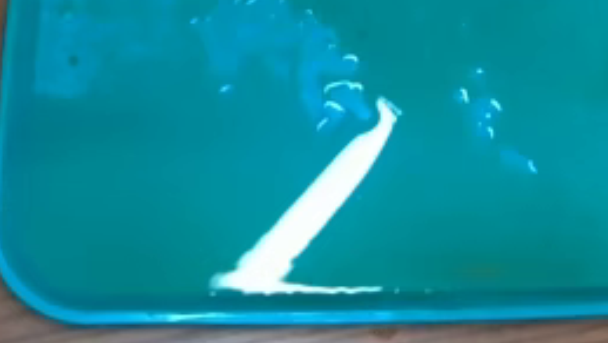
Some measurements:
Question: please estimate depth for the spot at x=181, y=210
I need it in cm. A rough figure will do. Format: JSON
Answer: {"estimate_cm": 36}

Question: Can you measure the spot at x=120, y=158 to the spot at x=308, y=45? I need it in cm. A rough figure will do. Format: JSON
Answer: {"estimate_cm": 11}

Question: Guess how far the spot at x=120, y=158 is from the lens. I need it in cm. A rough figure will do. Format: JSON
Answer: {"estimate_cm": 36}

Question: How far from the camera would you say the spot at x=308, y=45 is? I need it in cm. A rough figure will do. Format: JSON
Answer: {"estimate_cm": 40}

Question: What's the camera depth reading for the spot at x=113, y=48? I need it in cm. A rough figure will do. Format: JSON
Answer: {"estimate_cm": 38}

